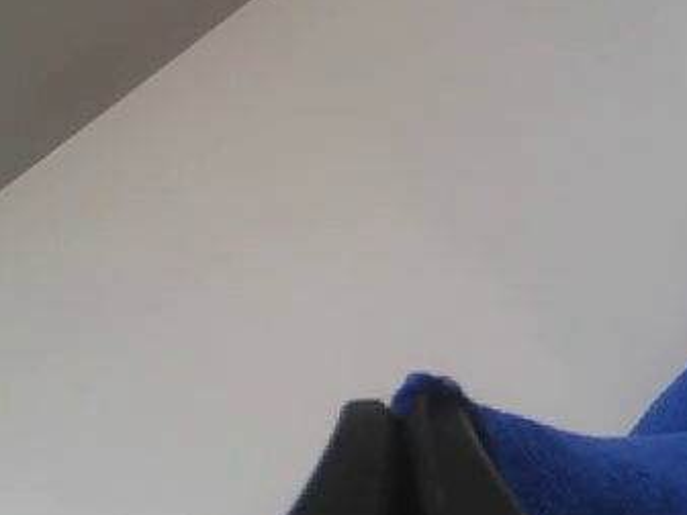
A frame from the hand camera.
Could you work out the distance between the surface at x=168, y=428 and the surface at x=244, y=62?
246 mm
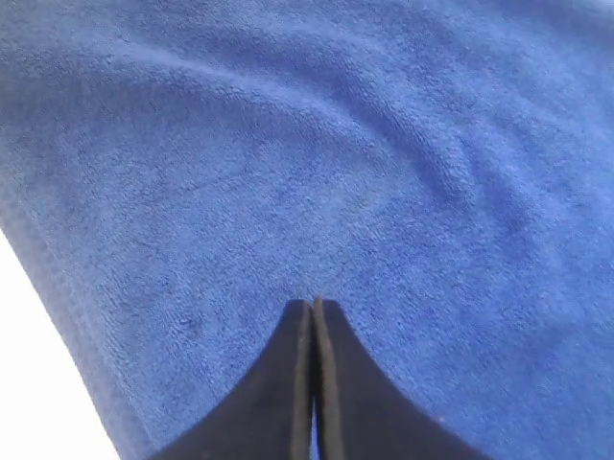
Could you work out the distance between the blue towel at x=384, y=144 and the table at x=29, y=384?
176 mm
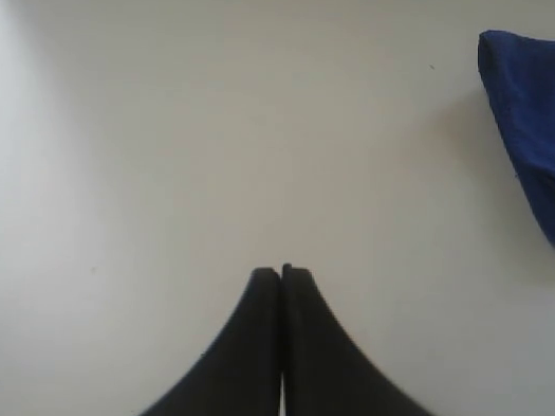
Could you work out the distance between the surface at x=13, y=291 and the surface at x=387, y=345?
194 mm
